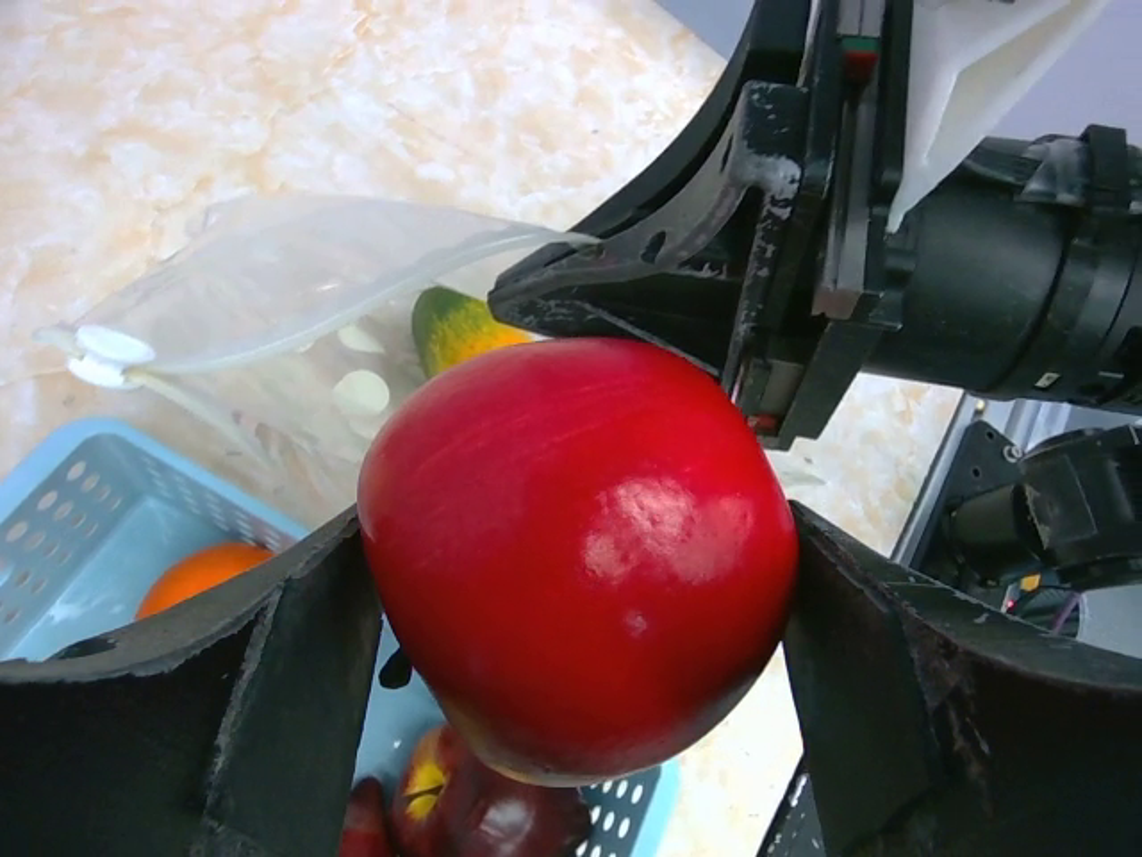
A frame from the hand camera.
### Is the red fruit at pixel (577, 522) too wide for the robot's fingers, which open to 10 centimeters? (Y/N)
N

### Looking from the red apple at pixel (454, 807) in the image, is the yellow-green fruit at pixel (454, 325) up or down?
up

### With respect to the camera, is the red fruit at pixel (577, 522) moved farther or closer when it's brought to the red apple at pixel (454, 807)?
farther

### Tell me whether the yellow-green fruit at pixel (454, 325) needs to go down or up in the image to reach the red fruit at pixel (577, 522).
down

